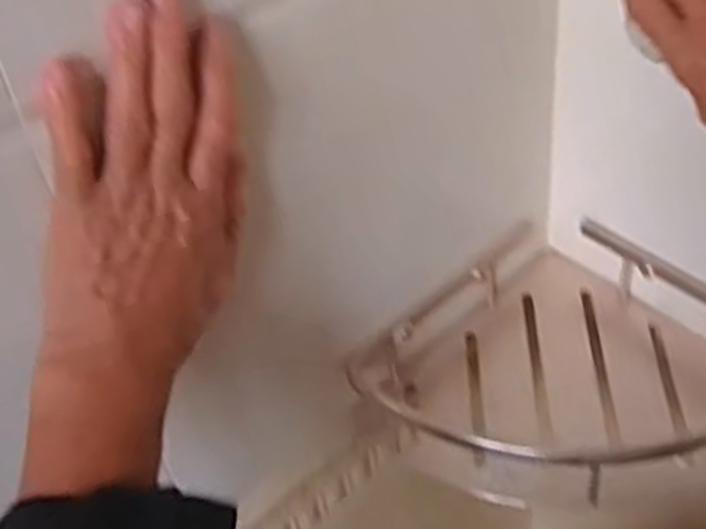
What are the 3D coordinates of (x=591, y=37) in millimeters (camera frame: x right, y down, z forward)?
(151, -145, 593)

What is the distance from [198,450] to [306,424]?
0.352 ft

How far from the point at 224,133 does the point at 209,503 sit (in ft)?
0.529

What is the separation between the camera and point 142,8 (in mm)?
379

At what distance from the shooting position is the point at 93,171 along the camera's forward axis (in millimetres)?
390

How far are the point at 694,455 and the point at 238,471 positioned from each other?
0.392 metres

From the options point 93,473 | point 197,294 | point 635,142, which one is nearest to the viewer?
point 93,473

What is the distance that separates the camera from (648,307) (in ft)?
2.253

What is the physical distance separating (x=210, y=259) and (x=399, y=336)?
218 millimetres

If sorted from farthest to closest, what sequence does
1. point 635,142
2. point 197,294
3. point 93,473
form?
point 635,142 → point 197,294 → point 93,473

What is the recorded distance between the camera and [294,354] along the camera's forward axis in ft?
2.848

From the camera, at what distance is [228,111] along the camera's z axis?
1.365 ft

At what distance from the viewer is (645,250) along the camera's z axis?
2.115 feet

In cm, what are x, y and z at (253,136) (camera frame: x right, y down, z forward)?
(-4.8, -6.2, 46.3)

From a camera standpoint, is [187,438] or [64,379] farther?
[187,438]

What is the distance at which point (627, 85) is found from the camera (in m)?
0.589

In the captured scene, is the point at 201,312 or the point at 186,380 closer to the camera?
the point at 201,312

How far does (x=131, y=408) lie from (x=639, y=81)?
0.368 m

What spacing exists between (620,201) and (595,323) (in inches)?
3.68

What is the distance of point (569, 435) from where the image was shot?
61.5 cm

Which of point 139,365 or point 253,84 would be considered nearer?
point 139,365

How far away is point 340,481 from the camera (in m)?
0.677

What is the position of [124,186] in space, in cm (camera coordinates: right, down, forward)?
(-9.3, -3.2, 39.7)
